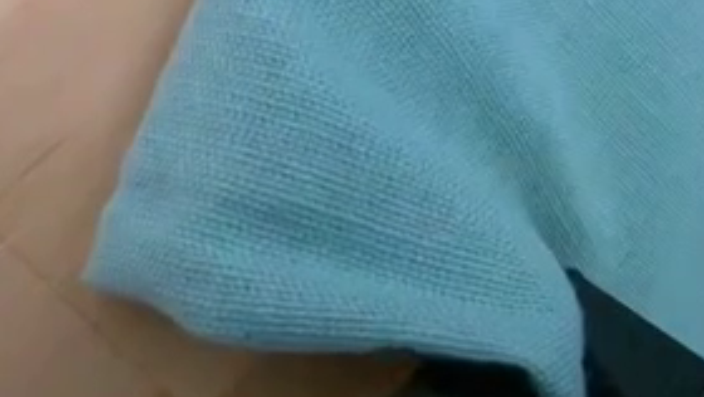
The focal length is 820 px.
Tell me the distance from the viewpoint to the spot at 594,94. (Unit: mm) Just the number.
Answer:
109
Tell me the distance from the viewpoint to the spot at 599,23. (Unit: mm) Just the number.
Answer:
110
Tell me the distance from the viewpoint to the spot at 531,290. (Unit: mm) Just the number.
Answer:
87
